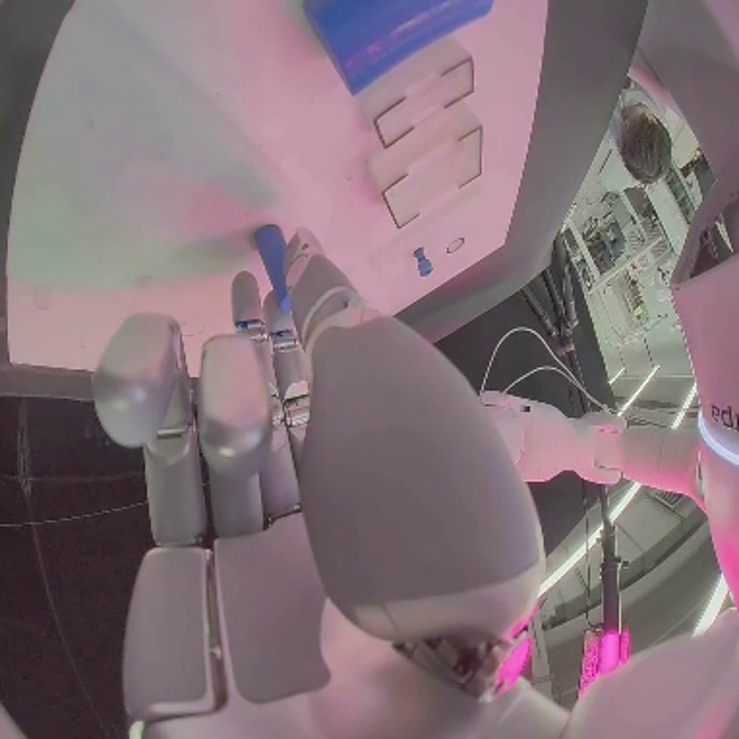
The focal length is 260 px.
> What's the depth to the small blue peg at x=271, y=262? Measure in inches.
5.1 inches
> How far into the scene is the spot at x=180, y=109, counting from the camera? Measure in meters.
0.063 meters
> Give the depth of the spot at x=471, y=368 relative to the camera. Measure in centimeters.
74.1 centimeters
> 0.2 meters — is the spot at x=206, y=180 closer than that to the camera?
yes
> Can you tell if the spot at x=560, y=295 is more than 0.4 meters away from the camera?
yes
